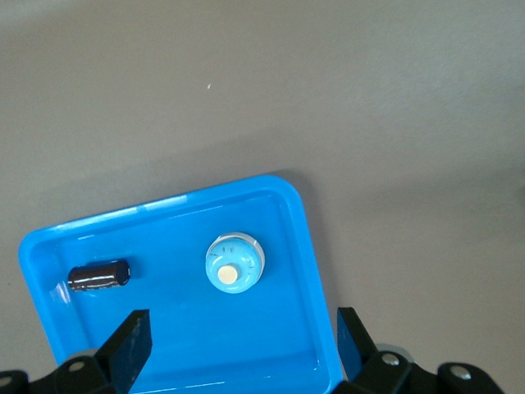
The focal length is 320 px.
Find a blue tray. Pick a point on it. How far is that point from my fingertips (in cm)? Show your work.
Where the fingertips would meet: at (243, 313), depth ~ 16.4 cm
Blue tray: at (261, 340), depth ~ 37.6 cm
Forward = object depth - fingertip depth = 37.6 - 16.4 = 21.2 cm
Right of the fingertips ~ 0.7 cm
Down from the fingertips ~ 10.9 cm
Total distance = sqrt(forward**2 + right**2 + down**2) = sqrt(21.2**2 + 0.7**2 + 10.9**2) = 23.8 cm
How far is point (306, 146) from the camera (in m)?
0.332
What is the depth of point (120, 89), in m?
0.346
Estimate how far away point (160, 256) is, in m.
0.371
